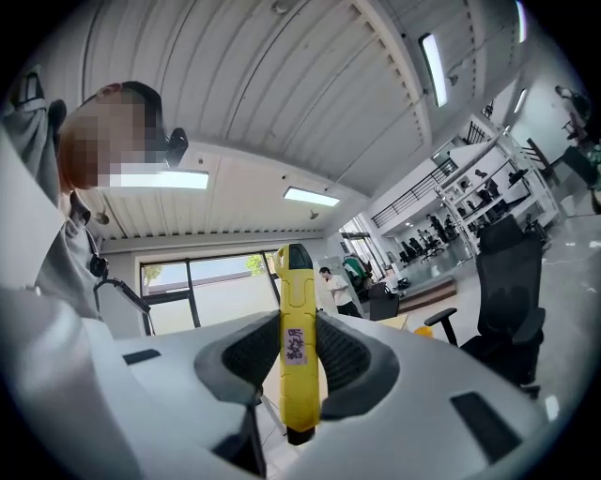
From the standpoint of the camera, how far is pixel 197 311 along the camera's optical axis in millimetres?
2132

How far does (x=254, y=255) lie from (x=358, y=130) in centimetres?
327.5

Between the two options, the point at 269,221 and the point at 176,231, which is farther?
the point at 269,221

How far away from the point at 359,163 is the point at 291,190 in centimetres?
151.9

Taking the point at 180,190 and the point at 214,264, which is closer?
the point at 180,190

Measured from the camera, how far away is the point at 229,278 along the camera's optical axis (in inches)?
110.32

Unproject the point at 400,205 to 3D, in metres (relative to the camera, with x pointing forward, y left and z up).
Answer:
(4.398, -3.691, 1.362)

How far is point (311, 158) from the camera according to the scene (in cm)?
194.1

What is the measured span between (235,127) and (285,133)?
22.92 inches

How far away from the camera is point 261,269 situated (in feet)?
10.99

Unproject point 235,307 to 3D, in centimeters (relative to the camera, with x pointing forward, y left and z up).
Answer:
(258.3, 127.2, -130.6)

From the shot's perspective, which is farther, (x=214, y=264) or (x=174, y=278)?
(x=214, y=264)

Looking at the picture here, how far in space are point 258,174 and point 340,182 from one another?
5.170ft

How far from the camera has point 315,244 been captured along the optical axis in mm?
4427

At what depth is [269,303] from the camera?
303.4 cm

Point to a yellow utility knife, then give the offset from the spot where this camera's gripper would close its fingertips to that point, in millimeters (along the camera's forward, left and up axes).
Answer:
(297, 342), offset (-12, -6, -22)

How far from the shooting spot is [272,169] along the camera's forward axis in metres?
1.87

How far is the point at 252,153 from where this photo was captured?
1361 millimetres
